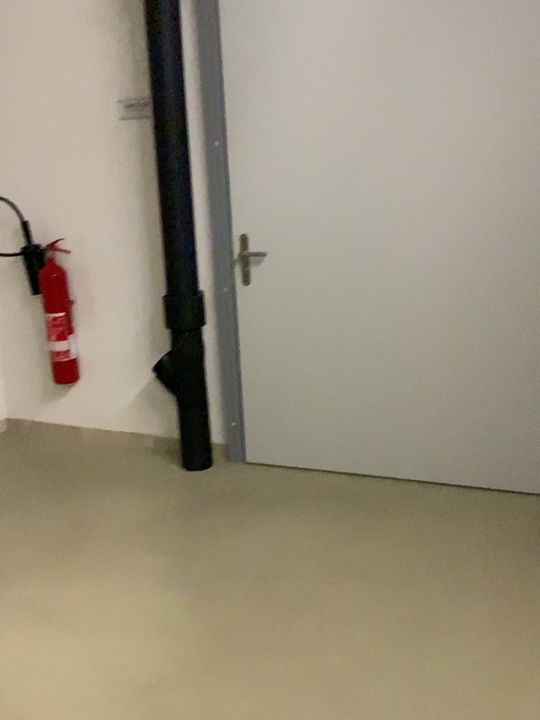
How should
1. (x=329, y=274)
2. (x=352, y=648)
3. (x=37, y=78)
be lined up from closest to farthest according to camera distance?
(x=352, y=648) < (x=329, y=274) < (x=37, y=78)

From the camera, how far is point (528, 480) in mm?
3448

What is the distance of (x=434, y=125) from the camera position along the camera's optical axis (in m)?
3.22

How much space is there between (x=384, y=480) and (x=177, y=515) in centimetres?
92

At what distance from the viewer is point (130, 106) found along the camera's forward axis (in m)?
3.81

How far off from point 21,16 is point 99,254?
3.92 ft

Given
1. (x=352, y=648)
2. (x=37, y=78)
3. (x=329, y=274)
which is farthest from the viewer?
(x=37, y=78)

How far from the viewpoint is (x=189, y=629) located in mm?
2630

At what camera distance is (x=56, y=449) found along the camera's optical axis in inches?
167

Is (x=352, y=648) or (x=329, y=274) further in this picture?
(x=329, y=274)

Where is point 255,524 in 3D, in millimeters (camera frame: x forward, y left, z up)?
(3333, 59, -654)

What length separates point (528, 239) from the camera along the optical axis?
3.21 m

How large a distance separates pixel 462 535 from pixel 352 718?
111 cm

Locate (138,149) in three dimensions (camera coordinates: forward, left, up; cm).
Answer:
(386, 62, 99)

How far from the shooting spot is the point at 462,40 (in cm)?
310

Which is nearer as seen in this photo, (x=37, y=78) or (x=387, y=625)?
(x=387, y=625)

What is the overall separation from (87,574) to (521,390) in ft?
6.01

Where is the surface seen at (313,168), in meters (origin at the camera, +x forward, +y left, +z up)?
(3.45, -0.18, 0.80)

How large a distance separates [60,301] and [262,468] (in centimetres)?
138

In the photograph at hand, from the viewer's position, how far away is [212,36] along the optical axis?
3489mm

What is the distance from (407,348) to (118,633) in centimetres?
165

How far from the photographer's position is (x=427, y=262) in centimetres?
338
